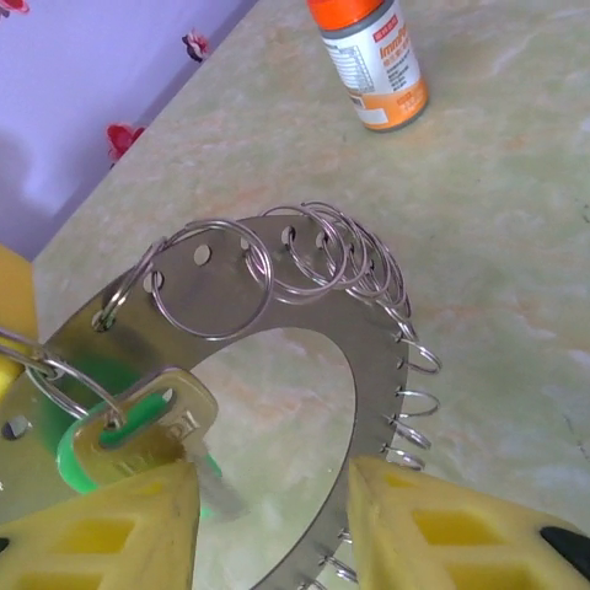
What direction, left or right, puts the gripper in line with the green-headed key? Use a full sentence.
The green-headed key lies to the gripper's left.
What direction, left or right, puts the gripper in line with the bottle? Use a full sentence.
The bottle lies to the gripper's right.
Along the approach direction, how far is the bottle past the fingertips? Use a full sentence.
In the pointing direction, the distance still to close between the jaws and the bottle is 283 millimetres.
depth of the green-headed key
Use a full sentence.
Along the camera's viewing axis, the green-headed key is 98 millimetres out.
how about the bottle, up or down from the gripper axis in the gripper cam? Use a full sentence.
In the gripper's camera frame, the direction toward the bottle is up.
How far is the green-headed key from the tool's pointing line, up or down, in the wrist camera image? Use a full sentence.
Measured in the wrist cam image, the green-headed key's vertical distance from the end effector's aim line is 7 millimetres up.
